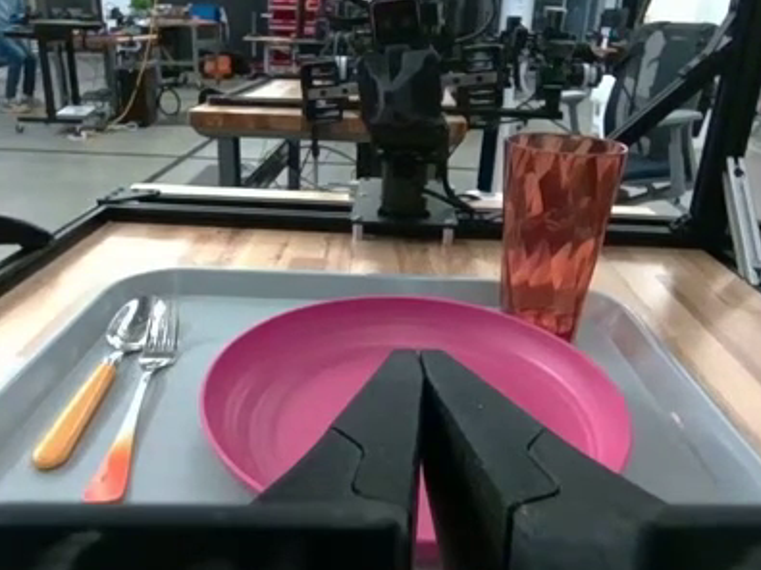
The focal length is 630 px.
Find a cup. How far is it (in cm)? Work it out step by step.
Position in the image: (565, 168)
Edge pixels: (503, 219), (602, 244)
Span in pixels = sqrt((602 - 503)**2 + (244 - 219)**2) = 102 px
Real span ~ 7.7 cm
Distance = focal length * real span / span in pixels = 630 * 7.7 / 102 = 47.6 cm
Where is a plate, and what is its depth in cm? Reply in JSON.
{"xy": [291, 370], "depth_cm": 43.2}
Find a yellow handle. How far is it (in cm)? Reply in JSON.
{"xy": [64, 432], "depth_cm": 37.0}
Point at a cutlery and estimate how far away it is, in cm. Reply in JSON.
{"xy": [106, 488], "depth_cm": 33.2}
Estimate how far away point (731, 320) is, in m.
0.56
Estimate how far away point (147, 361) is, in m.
0.45
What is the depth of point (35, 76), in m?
5.39
